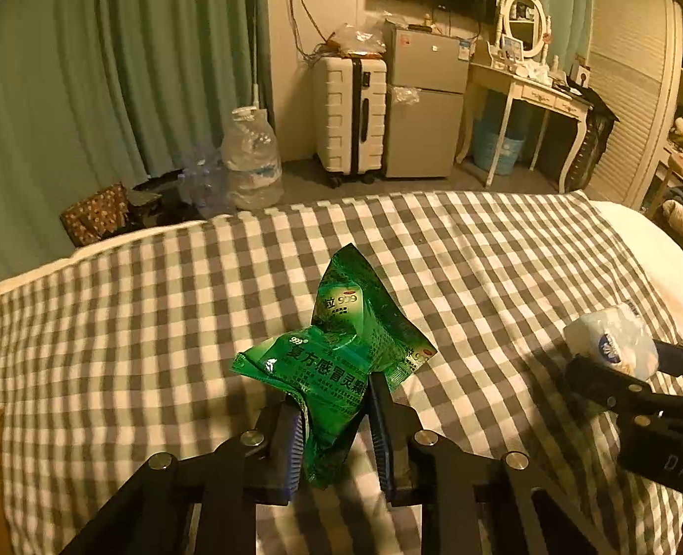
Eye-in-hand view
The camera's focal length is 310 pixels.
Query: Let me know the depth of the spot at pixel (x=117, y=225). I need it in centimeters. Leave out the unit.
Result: 109.1
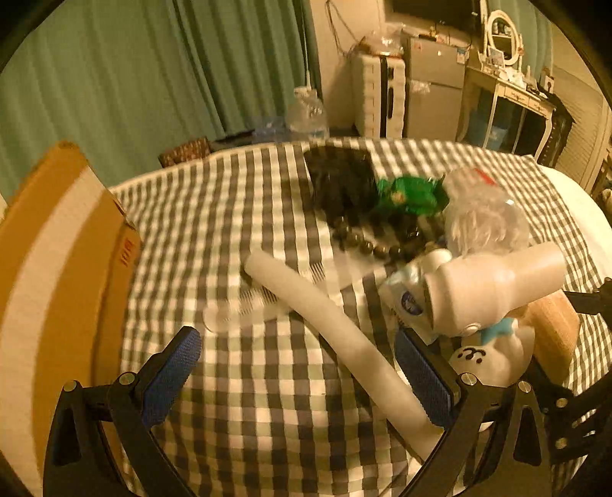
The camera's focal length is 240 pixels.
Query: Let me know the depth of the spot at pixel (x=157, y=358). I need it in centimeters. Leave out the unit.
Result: 7.3
